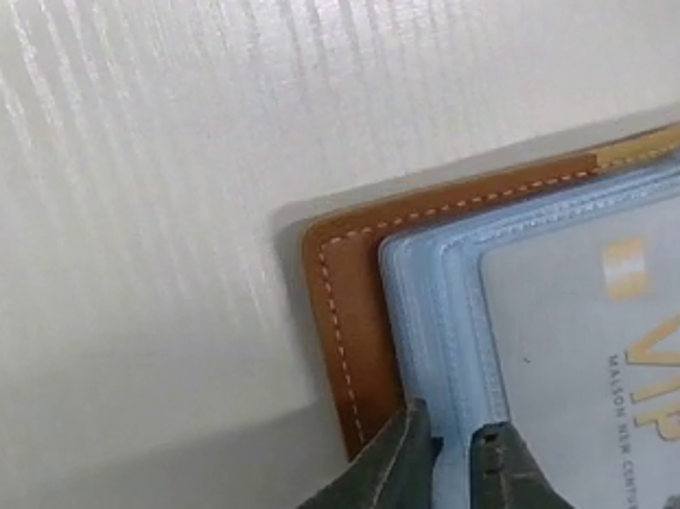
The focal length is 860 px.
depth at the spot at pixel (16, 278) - 13.9 cm
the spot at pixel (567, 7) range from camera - 16.1 cm
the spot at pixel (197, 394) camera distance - 15.0 cm
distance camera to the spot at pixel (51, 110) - 13.7 cm
